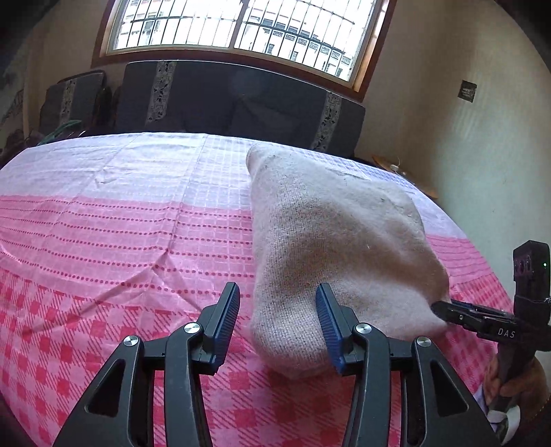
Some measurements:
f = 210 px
Q: Give me the depth of the surface at x=322, y=322. Answer in a sentence.
A: From where the picture was taken, the surface at x=322, y=322 is about 0.10 m away.
Q: Where along the depth axis is the folded beige sweater at pixel x=330, y=234, counting from the camera? Answer in a sentence.
A: The estimated depth of the folded beige sweater at pixel x=330, y=234 from the camera is 0.15 m.
Q: Would you say the pink checked bedspread at pixel x=103, y=220 lies more than 0.3 m from where the camera is?
A: No.
Q: How much distance separates the camera from the surface at x=117, y=336? Answer in a sentence.
A: From the lens, the surface at x=117, y=336 is about 0.10 m away.
Q: What is the distance between the camera and the surface at x=445, y=150? Tell me briefly.
A: The depth of the surface at x=445, y=150 is 1.16 m.
Q: The surface at x=169, y=93 and the surface at x=179, y=249: which is further from the camera? Answer in a sentence.
A: Measured from the camera, the farther of the surface at x=169, y=93 and the surface at x=179, y=249 is the surface at x=169, y=93.
Q: Please tell me the depth of the surface at x=336, y=67 as seen from the camera. Tell me briefly.
A: The depth at the surface at x=336, y=67 is 1.23 m.
Q: Guess how far the surface at x=301, y=123 is from the lens. Answer in a sentence.
A: The surface at x=301, y=123 has a depth from the camera of 1.10 m.
